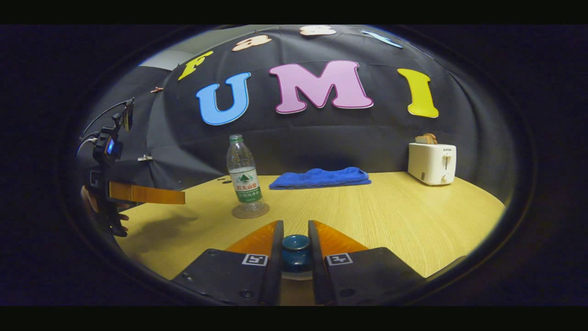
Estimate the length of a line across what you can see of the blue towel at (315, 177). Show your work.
Physical span ≈ 34.2 cm
Edges: (275, 180), (368, 175)
Span in pixels = √((368 − 275)² + (180 − 175)²) = 93 px
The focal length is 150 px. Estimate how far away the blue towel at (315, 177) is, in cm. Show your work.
Depth = focal length × physical span ÷ span in pixels = 150 × 34.2 ÷ 93 = 55.2 cm
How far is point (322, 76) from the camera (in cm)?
46.2
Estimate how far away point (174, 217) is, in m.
0.306
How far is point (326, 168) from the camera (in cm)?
61.0
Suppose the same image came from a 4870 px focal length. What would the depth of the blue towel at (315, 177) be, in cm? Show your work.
Depth = focal length × physical span ÷ span in pixels = 4870 × 34.2 ÷ 93 = 1790.9 cm
